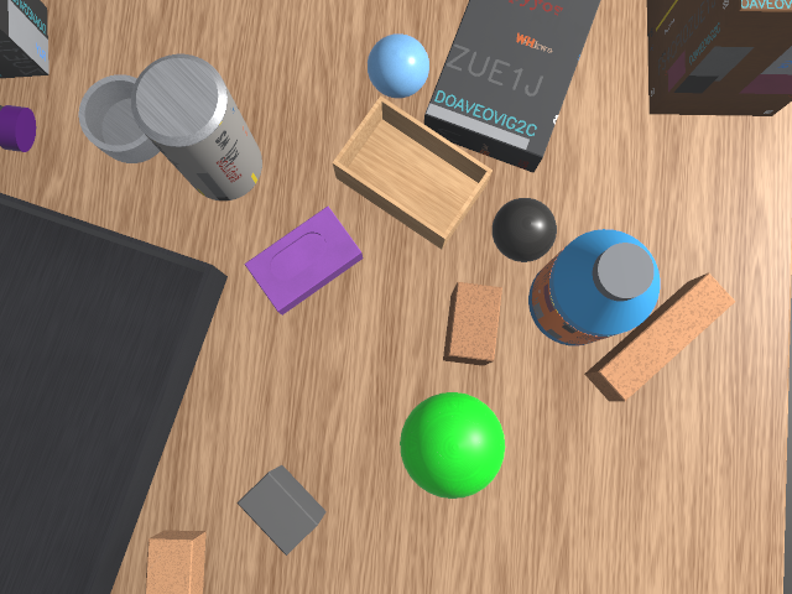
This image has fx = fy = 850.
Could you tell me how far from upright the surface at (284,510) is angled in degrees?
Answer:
90
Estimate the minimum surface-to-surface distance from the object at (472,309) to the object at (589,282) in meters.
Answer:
0.026
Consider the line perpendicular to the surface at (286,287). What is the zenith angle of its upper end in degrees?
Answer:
0
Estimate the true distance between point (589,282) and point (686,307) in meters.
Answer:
0.109
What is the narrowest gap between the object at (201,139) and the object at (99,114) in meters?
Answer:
0.018
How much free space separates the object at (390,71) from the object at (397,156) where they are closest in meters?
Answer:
0.009
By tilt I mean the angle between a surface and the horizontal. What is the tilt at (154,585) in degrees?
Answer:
0
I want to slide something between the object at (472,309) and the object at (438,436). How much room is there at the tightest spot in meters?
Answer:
0.021
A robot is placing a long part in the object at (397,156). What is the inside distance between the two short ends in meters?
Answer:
0.084
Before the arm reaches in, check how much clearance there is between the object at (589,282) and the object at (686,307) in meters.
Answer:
0.011
